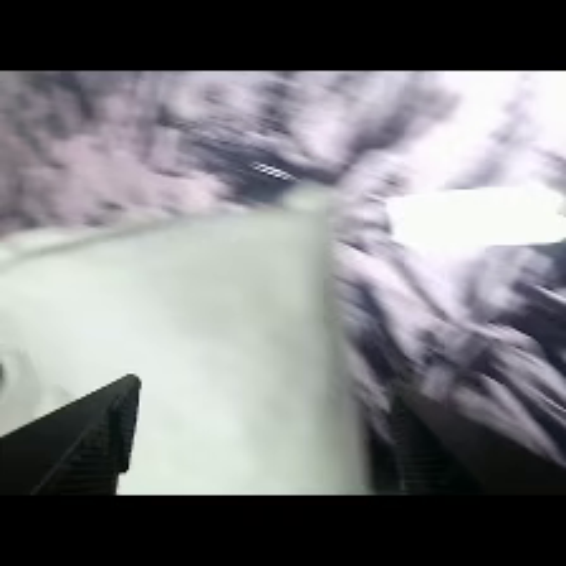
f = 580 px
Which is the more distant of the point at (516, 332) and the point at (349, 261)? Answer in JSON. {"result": "point at (349, 261)"}
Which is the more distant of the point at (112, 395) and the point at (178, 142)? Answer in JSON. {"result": "point at (178, 142)"}
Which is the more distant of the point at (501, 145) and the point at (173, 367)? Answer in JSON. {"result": "point at (173, 367)"}
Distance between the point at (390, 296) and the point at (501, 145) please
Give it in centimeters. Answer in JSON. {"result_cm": 7.5}
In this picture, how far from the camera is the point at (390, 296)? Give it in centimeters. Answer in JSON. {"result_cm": 24.8}
